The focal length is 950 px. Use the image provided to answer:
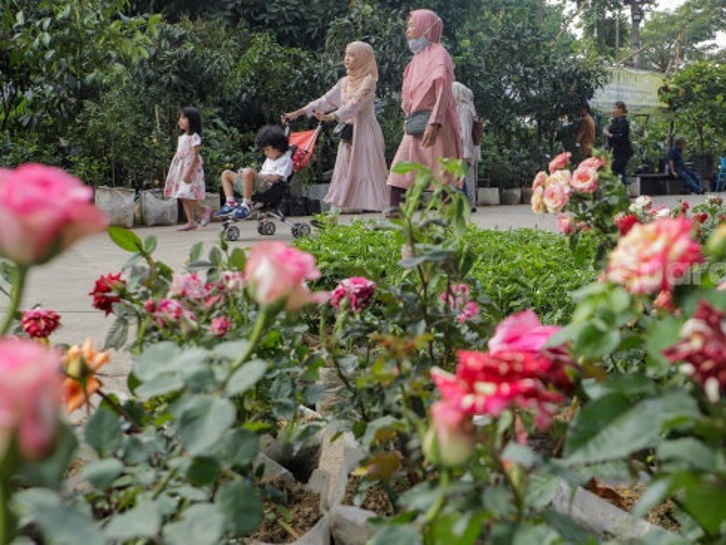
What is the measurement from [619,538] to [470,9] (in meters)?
15.3

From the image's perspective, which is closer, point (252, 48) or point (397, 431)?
point (397, 431)

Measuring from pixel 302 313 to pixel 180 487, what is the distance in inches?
61.5

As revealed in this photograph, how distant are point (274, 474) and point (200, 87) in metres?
10.1

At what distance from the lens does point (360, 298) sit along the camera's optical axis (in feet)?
5.19

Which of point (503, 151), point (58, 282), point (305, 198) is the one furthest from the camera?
point (503, 151)

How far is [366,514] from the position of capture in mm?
1536

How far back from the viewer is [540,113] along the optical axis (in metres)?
14.5

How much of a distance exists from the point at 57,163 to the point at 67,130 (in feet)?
2.46

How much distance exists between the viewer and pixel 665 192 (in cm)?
1711

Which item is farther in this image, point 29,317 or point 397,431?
point 29,317

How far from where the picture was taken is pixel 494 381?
0.77m

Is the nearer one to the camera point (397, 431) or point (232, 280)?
point (397, 431)

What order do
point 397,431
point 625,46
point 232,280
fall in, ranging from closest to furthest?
point 397,431
point 232,280
point 625,46

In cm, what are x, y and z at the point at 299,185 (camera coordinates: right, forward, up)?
(-76, 1139, 105)

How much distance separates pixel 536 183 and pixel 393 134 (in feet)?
34.4

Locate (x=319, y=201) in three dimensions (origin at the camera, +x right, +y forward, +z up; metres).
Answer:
(-0.53, 11.47, 0.86)

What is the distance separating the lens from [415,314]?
5.09 ft

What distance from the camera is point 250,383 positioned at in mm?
808

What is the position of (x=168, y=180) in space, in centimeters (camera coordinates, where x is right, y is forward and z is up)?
(-178, 872, 84)

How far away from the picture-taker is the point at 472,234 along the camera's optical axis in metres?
5.12

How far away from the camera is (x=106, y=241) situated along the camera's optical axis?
7.46 m

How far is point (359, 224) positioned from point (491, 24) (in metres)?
11.5
